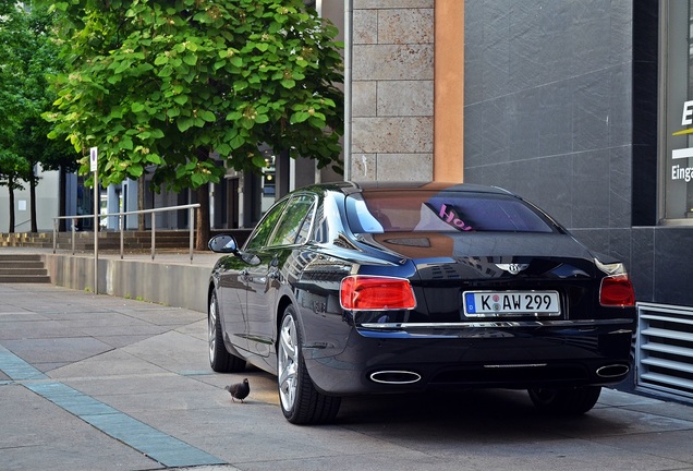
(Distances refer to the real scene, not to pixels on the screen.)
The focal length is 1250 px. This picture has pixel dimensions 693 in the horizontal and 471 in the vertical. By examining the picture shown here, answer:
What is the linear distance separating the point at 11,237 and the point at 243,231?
12.2 metres

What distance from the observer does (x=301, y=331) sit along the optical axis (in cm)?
724

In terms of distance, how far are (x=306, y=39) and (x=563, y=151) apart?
15064 mm

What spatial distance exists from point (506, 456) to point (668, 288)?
2857 mm

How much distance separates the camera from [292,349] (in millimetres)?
7559

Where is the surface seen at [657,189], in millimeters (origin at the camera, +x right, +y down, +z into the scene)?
(2337, -348, 9359)

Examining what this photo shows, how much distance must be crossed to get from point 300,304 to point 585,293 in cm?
164

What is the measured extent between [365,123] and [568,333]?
9.62m

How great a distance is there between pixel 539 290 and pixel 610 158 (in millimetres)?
3211

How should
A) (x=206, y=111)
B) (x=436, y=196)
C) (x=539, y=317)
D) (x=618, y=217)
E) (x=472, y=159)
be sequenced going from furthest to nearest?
(x=206, y=111)
(x=472, y=159)
(x=618, y=217)
(x=436, y=196)
(x=539, y=317)

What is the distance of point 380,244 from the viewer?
698 cm

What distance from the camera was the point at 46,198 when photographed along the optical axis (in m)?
73.1

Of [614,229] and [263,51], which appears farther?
[263,51]

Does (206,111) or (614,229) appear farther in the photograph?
(206,111)

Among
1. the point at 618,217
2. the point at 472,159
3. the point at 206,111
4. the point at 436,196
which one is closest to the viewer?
the point at 436,196

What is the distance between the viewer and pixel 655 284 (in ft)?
29.0

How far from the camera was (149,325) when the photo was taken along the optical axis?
14914mm

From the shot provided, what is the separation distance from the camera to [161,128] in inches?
967

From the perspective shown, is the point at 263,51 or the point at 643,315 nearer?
the point at 643,315

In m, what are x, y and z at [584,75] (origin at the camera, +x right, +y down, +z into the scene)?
(1.93, -1.29, 10.09)

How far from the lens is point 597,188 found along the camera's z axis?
387 inches

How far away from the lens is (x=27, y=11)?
5225 cm

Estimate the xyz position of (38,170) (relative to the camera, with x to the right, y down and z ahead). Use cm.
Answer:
(-1765, -372, 7144)
